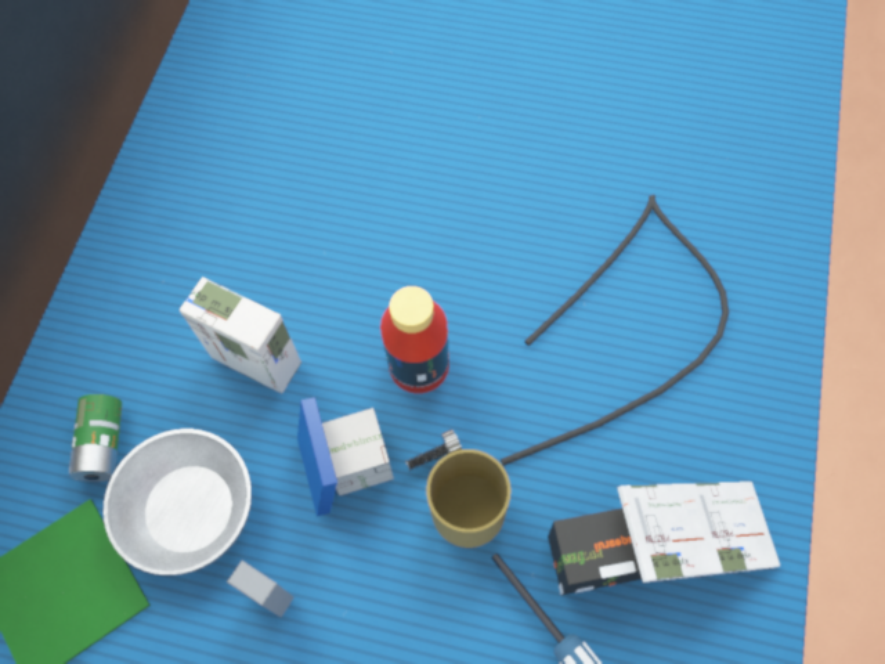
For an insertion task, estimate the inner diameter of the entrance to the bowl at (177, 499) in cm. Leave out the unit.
10.3
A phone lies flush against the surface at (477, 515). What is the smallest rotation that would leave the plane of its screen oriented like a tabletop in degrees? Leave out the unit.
0
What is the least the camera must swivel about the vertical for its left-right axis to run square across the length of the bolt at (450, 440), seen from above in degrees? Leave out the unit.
69
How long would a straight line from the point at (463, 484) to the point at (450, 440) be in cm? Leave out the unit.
3.7
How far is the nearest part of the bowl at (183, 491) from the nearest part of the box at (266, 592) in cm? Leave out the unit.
2.5
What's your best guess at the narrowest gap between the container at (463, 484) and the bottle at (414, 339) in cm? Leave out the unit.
7.2
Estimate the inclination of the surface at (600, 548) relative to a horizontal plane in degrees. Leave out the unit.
0
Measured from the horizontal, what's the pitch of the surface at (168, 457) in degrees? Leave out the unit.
46
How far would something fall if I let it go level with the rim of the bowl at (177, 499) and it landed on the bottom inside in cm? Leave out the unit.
2.9
